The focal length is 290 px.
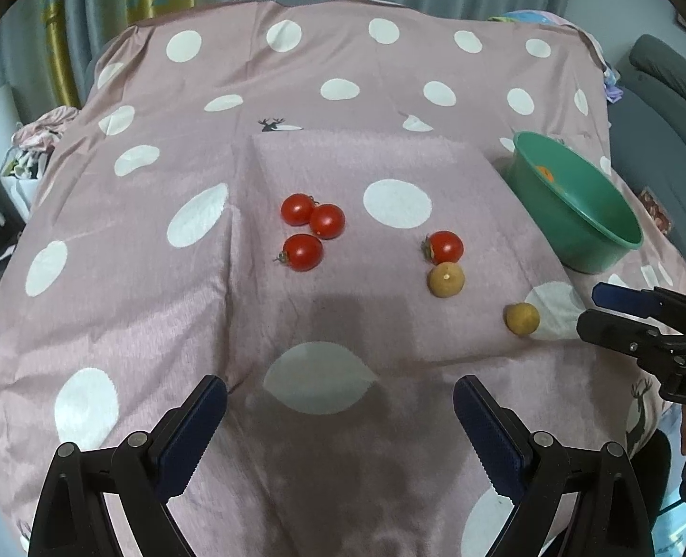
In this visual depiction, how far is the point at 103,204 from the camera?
24.2cm

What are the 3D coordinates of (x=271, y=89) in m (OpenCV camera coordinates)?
(-0.126, -0.337, 0.432)

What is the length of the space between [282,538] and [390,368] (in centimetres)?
12.3

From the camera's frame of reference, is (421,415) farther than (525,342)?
No

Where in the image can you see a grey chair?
[671, 94]

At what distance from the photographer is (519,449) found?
0.059m

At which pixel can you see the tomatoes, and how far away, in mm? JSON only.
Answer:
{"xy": [313, 224], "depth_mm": 230}

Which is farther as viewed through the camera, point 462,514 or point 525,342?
point 525,342

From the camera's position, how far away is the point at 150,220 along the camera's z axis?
23.2 centimetres

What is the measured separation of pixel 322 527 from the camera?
10.7 cm

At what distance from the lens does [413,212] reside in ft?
0.886

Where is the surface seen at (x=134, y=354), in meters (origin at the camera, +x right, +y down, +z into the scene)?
(-0.142, 0.050, 0.157)

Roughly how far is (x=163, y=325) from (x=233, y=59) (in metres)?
0.498

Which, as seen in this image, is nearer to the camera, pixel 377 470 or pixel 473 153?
pixel 377 470

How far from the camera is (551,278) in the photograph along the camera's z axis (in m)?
0.209

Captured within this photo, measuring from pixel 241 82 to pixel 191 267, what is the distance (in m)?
0.432

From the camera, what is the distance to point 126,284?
0.191 m

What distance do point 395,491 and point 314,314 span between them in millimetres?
125

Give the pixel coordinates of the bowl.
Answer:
[595, 236]

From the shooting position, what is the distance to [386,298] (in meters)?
0.213
